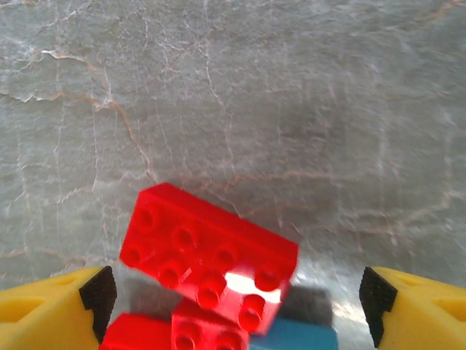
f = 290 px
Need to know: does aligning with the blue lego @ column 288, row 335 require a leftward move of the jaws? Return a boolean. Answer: False
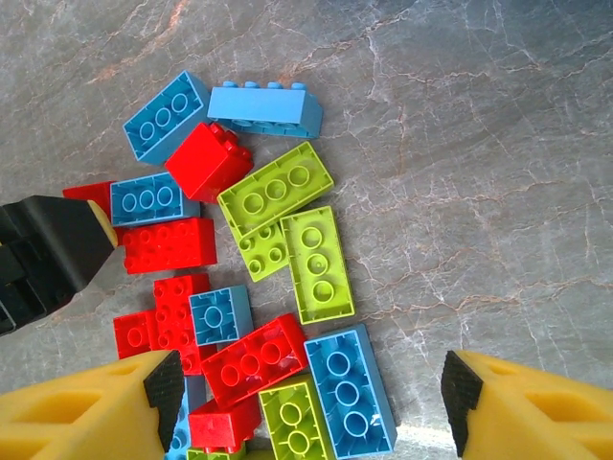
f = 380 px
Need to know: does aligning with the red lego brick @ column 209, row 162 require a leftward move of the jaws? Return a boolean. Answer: True
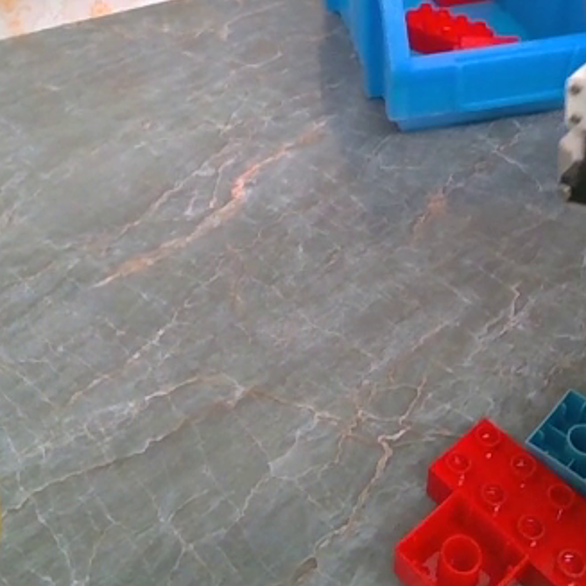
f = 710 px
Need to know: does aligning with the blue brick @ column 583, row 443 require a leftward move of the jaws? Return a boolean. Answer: False
